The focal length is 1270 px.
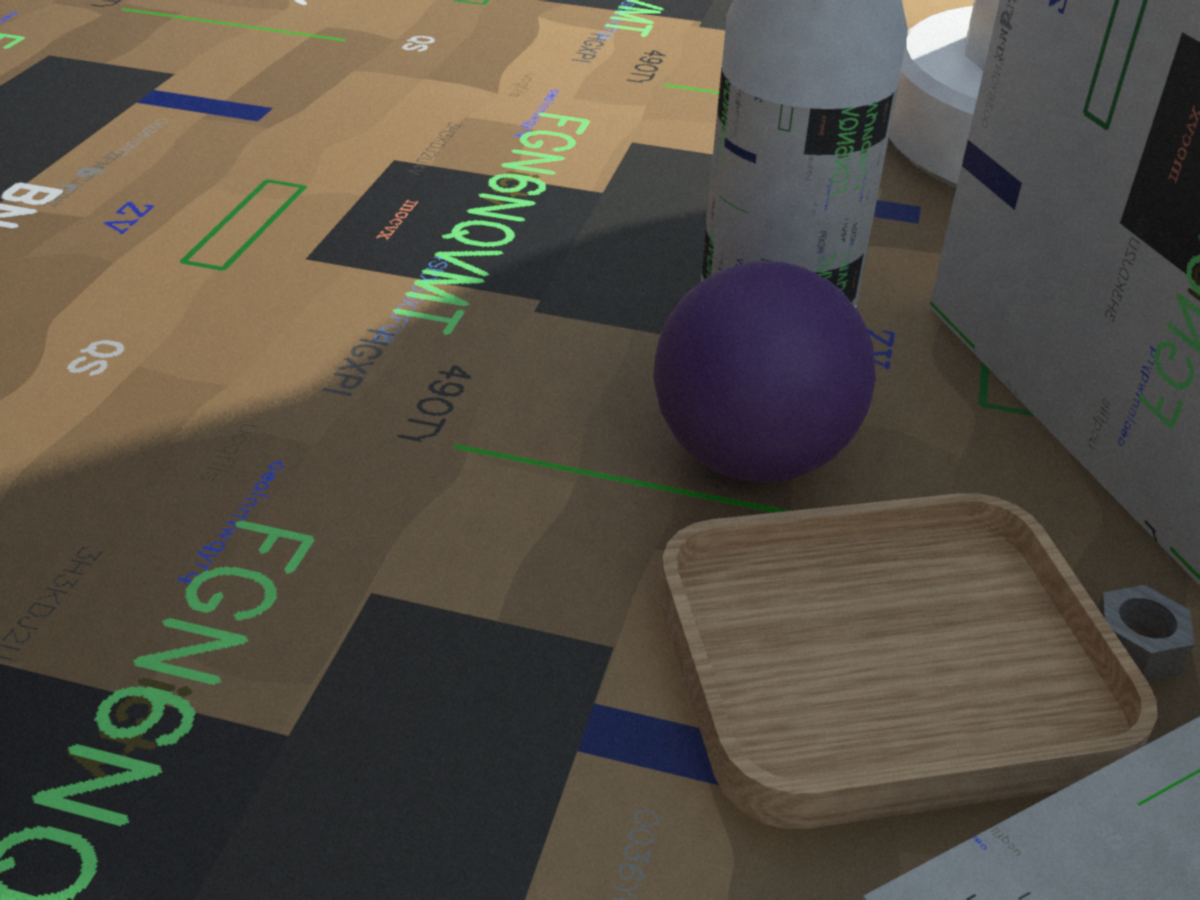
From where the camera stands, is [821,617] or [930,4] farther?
[930,4]

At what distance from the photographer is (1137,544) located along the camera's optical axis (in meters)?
0.325

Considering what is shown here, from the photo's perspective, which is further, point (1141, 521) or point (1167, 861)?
point (1141, 521)

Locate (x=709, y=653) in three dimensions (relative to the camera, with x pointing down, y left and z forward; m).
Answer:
(0.046, -0.025, 0.287)

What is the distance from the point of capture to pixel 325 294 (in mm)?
404

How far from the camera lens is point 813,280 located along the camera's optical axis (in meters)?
0.314

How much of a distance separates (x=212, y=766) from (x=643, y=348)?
0.598 ft

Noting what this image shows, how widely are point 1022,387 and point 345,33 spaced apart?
35.6 cm

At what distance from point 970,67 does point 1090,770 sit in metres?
0.301

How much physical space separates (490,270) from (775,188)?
0.370ft

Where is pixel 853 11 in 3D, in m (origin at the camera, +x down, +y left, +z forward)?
(-0.109, -0.063, 0.316)

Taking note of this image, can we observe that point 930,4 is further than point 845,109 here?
Yes

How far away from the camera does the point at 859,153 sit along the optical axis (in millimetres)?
339

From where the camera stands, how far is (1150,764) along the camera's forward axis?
0.770 ft

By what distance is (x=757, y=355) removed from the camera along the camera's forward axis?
11.87 inches

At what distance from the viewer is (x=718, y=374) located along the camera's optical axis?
305 mm

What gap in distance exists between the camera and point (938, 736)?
0.889 ft
